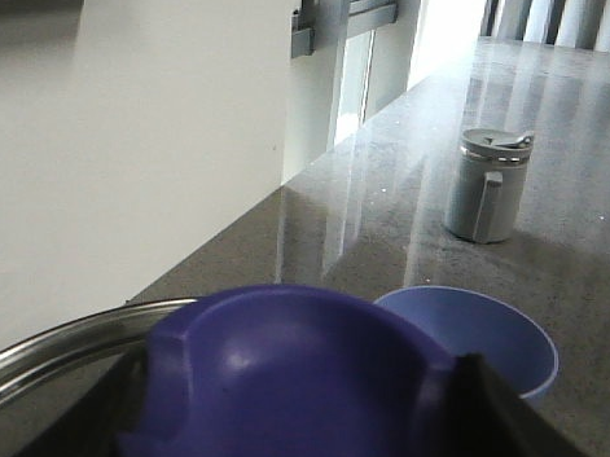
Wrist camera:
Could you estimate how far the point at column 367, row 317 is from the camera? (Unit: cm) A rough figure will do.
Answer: About 13 cm.
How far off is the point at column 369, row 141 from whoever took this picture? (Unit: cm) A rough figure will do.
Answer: About 110 cm.
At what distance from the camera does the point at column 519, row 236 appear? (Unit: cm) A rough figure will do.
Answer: About 81 cm.
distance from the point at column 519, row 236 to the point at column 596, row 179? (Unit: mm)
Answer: About 295 mm.
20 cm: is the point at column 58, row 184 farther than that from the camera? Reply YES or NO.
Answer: YES.
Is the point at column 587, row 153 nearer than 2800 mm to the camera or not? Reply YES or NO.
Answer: YES.
